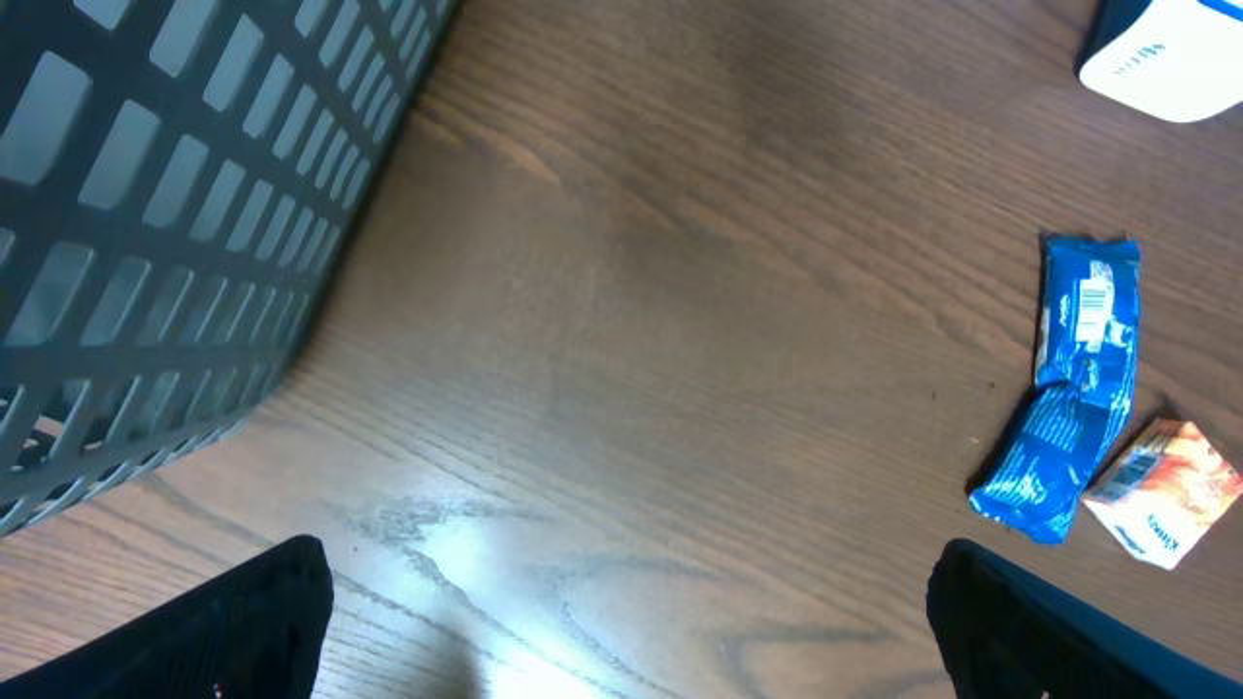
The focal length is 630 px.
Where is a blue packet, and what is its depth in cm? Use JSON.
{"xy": [1076, 414], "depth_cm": 37.1}
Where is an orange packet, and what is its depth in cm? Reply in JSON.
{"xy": [1168, 488], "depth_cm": 36.3}
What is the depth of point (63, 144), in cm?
13.6
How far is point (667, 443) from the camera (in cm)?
37.0
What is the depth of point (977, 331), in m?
0.389
